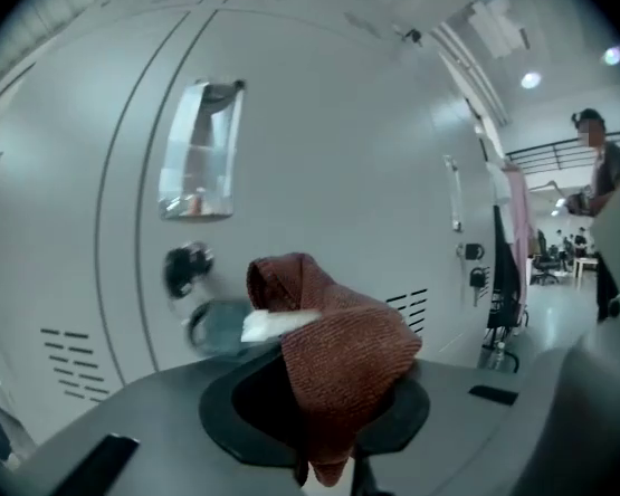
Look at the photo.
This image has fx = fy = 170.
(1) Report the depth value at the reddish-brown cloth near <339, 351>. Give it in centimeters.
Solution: That's 5.9 cm.
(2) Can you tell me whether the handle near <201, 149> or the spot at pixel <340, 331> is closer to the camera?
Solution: Pretty sure it's the spot at pixel <340, 331>.
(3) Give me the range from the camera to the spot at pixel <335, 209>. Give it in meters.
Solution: 0.116 m or so.
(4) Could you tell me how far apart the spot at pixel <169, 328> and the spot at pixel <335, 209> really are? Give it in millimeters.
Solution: That's roughly 132 mm.
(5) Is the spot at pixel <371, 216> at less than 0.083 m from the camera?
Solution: nope
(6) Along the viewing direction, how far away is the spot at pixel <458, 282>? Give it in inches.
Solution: 7.6 in from the camera.
